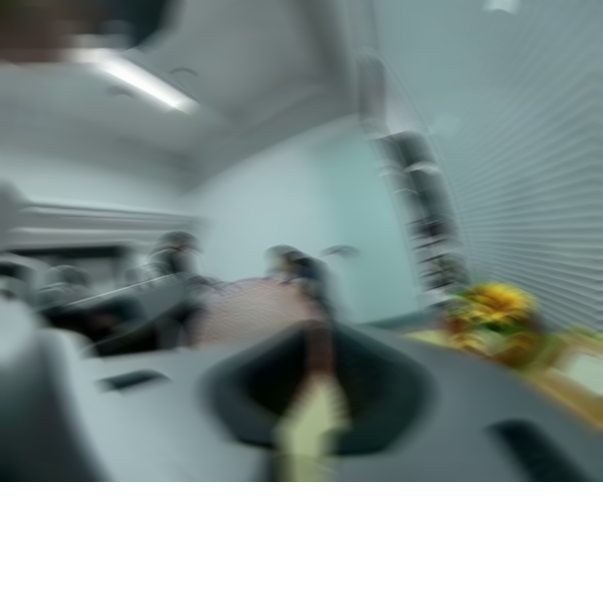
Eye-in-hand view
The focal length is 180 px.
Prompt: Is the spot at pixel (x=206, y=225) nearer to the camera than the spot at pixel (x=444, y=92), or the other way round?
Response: spot at pixel (x=444, y=92)

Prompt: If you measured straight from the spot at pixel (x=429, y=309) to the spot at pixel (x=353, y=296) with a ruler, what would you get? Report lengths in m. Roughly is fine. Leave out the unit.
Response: 0.8

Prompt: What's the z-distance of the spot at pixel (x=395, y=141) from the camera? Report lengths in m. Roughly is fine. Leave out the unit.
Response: 1.7

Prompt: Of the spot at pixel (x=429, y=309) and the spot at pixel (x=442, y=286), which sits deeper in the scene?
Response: spot at pixel (x=442, y=286)

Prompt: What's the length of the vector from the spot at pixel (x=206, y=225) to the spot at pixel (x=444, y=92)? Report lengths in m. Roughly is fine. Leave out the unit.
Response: 2.8

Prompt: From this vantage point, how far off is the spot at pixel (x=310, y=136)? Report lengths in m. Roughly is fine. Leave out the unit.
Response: 1.9

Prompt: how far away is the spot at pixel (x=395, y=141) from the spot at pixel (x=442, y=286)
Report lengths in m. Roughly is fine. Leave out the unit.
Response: 1.8

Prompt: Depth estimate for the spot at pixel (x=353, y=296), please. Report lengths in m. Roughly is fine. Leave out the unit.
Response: 1.7

